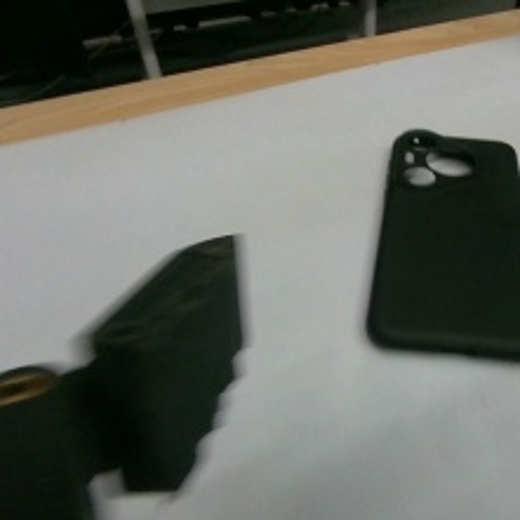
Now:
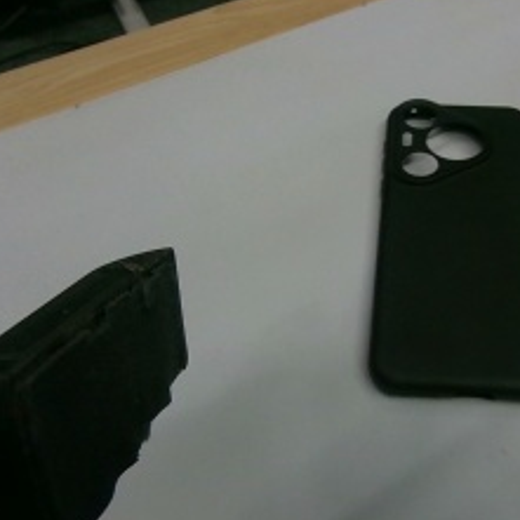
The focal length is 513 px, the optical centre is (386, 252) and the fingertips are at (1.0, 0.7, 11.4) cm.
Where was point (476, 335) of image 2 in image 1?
[463, 304]
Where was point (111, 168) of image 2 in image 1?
[149, 167]
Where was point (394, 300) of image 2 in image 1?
[392, 274]
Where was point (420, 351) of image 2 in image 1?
[413, 314]
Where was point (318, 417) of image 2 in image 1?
[320, 366]
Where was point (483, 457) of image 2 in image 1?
[465, 403]
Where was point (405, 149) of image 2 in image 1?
[407, 164]
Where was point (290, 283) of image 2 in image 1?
[300, 261]
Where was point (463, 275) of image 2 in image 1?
[453, 259]
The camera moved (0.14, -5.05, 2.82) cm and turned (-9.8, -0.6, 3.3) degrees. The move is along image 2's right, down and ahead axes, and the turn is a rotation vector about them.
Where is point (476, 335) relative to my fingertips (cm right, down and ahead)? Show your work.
Match in image 1: (463, 304)
Lens distortion: small
With the camera's turn undone = (463, 304) rotated by (9.8, 0.6, -3.3) degrees = (469, 211)
Disparity in y = 211 − 335 = -124 px
Pixels from centre = 211 − 252 = -41 px
Depth = (focal length × move down − pixels from centre × move ahead) ÷ disparity = (513 × (-5.05) − (-41) × 2.82) ÷ (-124) = (-2590.65 − (-115.62)) ÷ (-124) = -2475.03 ÷ (-124) = 20.0 cm
Right of the camera = (x − centre x) × depth ÷ focal length = (476 − 386) × 20.0 ÷ 513 = 3.5 cm
Down from the camera = (y − centre y) × depth ÷ focal length = (335 − 252) × 20.0 ÷ 513 = 3.2 cm
Offset = (right, down, depth) − fingertips = (3.5, 3.2, 20.0) − (1.0, 0.7, 11.4) = (2.5, 2.5, 8.6) cm
Between the fingers? no
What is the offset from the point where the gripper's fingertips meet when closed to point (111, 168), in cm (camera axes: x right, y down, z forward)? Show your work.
Match in image 1: (149, 167)
Lens distortion: small
With the camera's turn undone = (149, 167) rotated by (9.8, 0.6, -3.3) degrees = (138, 88)
Disparity in y = 88 − 168 = -80 px
Pixels from centre = 88 − 252 = -164 px
Depth = (focal length × move down − pixels from centre × move ahead) ÷ disparity = (513 × (-5.05) − (-164) × 2.82) ÷ (-80) = (-2590.65 − (-462.48)) ÷ (-80) = -2128.17 ÷ (-80) = 26.6 cm
Right of the camera = (x − centre x) × depth ÷ focal length = (111 − 386) × 26.6 ÷ 513 = -14.3 cm
Down from the camera = (y − centre y) × depth ÷ focal length = (168 − 252) × 26.6 ÷ 513 = -4.4 cm
Offset = (right, down, depth) − fingertips = (-14.3, -4.4, 26.6) − (1.0, 0.7, 11.4) = (-15.3, -5.1, 15.2) cm
Between the fingers? no
